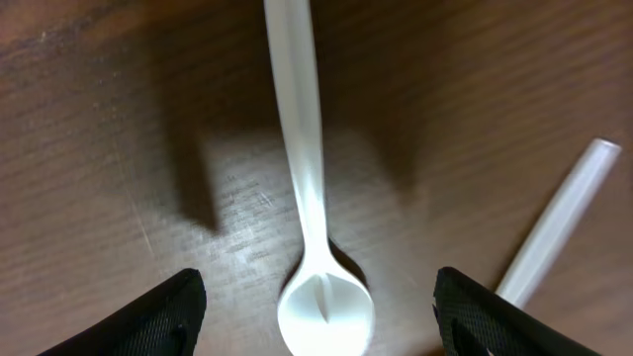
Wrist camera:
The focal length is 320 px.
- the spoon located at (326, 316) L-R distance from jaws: 0.5 cm right
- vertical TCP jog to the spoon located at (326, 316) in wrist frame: 3.2 cm down
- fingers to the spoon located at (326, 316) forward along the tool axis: 2.0 cm
